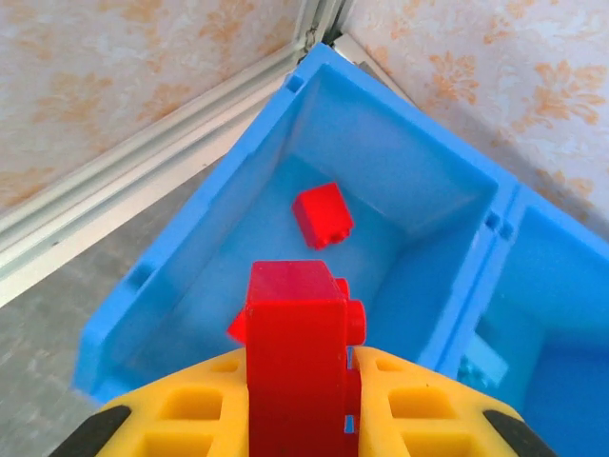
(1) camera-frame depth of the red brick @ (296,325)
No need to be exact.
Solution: That's 0.07 metres.
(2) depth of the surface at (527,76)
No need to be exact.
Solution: That's 0.30 metres.
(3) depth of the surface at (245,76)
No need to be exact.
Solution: That's 0.39 metres.
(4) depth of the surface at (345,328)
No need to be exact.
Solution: That's 0.07 metres.
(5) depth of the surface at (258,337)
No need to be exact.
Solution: That's 0.07 metres.
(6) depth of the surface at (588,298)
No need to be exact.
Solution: That's 0.27 metres.
